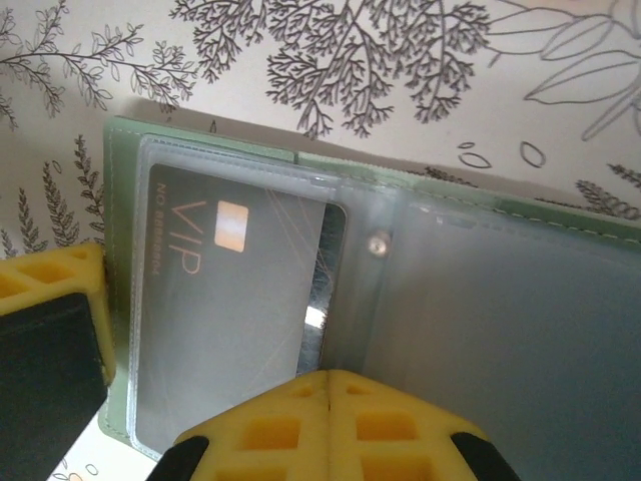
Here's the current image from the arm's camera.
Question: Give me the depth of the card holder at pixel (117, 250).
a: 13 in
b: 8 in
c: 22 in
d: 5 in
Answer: d

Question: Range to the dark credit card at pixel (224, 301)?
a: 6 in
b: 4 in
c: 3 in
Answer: b

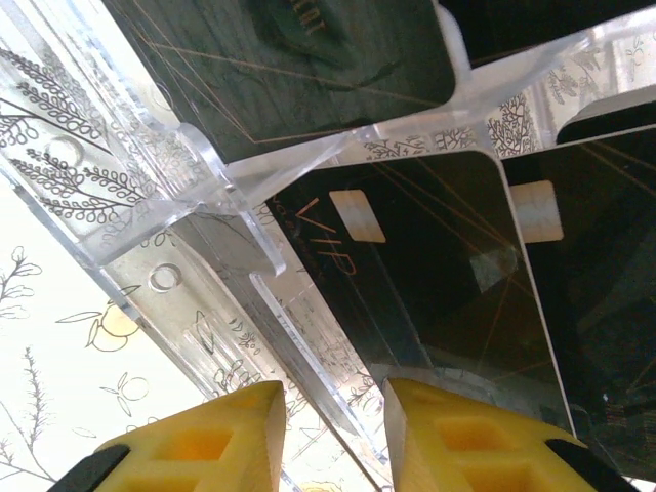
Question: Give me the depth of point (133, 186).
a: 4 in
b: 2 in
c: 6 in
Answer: a

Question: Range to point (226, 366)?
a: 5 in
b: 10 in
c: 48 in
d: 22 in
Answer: a

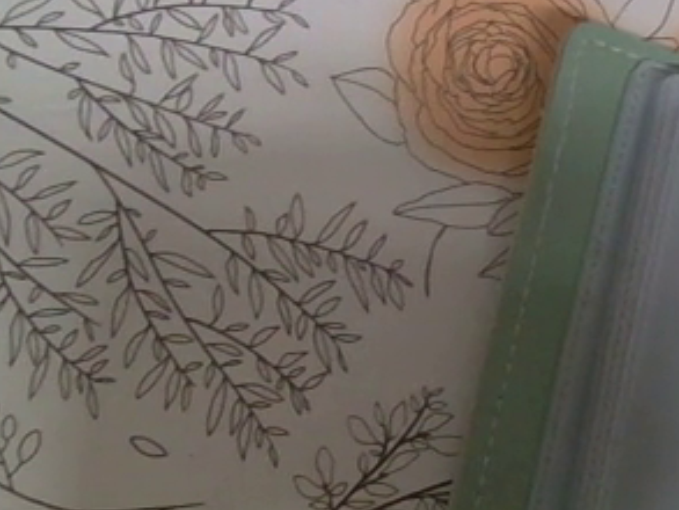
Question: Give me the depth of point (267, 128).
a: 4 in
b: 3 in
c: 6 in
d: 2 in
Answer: c

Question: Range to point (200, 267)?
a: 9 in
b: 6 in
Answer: b

